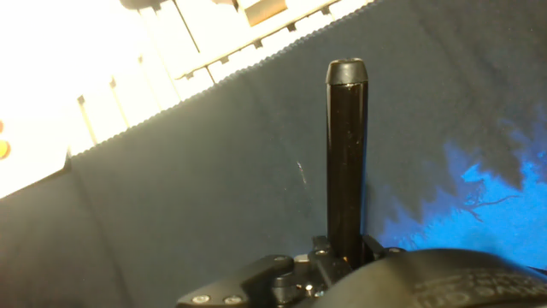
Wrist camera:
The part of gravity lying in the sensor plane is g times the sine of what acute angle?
12 degrees.
